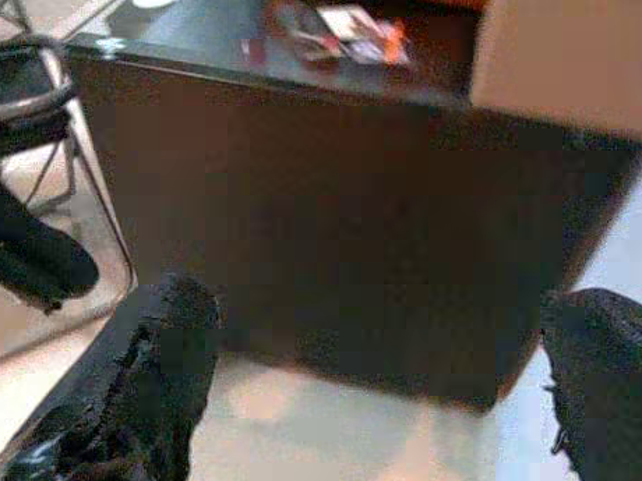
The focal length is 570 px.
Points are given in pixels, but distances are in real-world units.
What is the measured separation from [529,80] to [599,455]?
1.495 feet

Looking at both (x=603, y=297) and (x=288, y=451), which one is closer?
(x=603, y=297)

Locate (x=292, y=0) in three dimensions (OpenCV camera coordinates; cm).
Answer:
(-3.2, -27.4, 65.2)

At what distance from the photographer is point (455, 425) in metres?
0.84

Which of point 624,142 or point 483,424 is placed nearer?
point 624,142

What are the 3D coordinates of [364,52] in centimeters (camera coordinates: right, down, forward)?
(4.4, -18.8, 56.5)

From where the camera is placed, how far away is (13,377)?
2.990ft

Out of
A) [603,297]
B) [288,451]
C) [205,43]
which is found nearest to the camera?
[603,297]

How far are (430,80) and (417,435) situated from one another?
540 mm

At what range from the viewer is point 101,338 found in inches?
2.92

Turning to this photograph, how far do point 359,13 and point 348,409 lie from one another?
1.847 feet

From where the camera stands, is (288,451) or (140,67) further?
(288,451)

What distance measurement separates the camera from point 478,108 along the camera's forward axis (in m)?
0.51

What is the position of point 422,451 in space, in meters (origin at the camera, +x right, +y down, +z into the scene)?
(0.149, 0.311, 0.821)

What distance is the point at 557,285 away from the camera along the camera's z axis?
24.91 inches

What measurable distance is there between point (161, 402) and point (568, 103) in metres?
0.50

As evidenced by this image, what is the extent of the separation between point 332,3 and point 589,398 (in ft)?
2.09

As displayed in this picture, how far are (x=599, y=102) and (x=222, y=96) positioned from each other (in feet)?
1.17

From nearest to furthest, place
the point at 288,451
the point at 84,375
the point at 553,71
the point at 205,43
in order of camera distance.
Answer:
1. the point at 84,375
2. the point at 553,71
3. the point at 205,43
4. the point at 288,451

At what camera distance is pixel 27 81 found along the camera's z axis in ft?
2.81

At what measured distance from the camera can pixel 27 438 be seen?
6.2cm

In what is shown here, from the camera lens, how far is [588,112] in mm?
486

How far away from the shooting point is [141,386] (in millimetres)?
69
